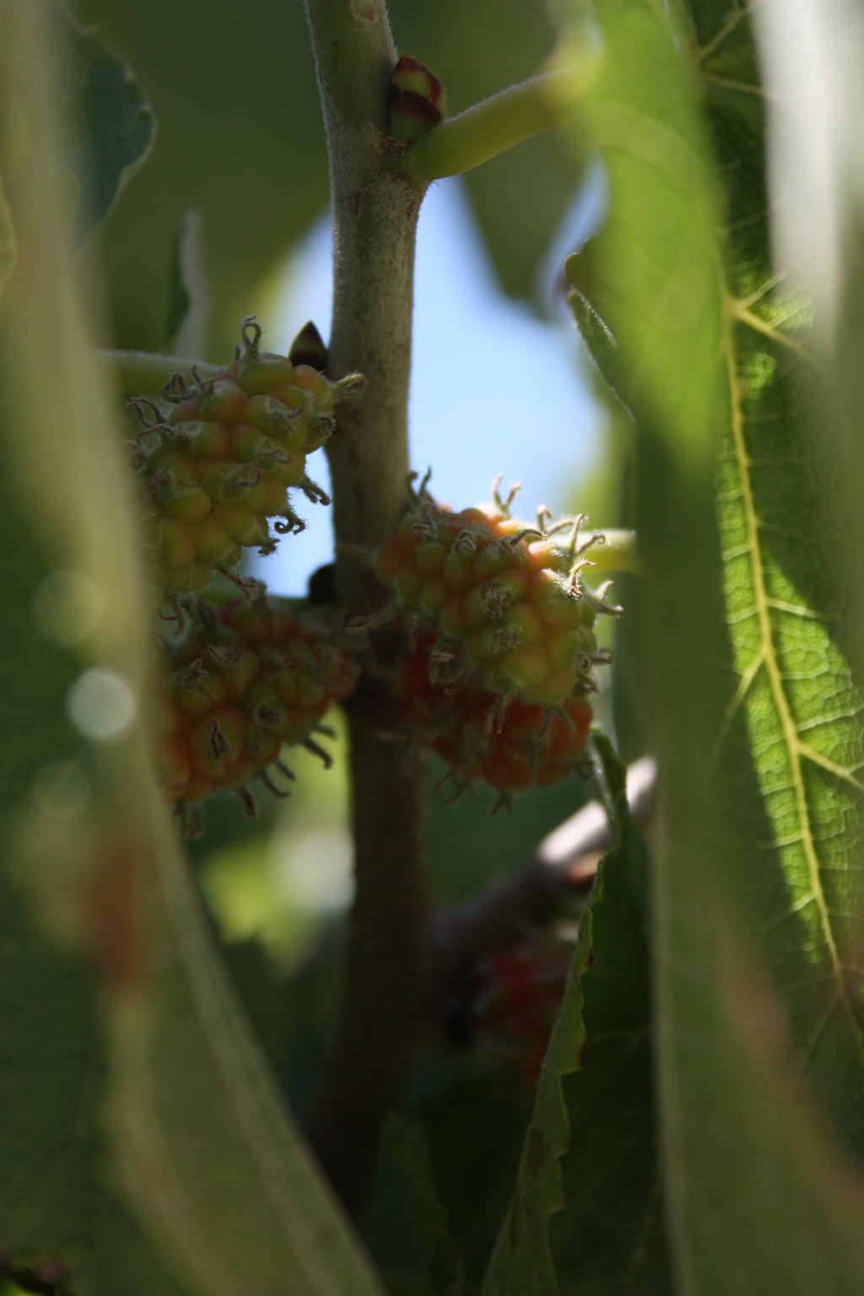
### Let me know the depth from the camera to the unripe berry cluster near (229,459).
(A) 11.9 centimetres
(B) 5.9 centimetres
A

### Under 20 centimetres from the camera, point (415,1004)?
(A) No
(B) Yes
B

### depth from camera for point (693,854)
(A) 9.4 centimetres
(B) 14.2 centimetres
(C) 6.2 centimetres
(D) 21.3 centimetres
A

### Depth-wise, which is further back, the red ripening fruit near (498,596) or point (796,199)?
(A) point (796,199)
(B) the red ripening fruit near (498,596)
B

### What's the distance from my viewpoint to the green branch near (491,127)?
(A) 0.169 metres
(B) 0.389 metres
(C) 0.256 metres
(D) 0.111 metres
D

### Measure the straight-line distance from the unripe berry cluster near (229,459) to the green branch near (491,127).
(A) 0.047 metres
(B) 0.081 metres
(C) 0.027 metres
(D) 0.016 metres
C

